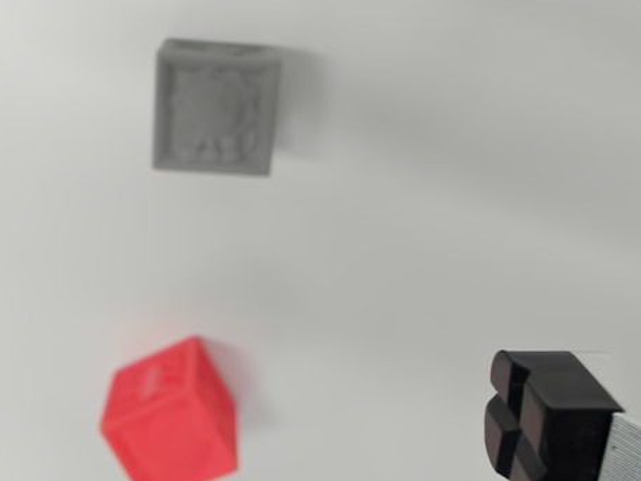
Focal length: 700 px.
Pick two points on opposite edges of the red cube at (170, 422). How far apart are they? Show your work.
Real size ≈ 7.2 cm
Edges: (112, 448), (229, 396)
Size in the image = sqrt((229 - 112)^2 + (448 - 396)^2) = 128 px
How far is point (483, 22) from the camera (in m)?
0.35
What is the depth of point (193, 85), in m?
0.31
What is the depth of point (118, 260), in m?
0.39
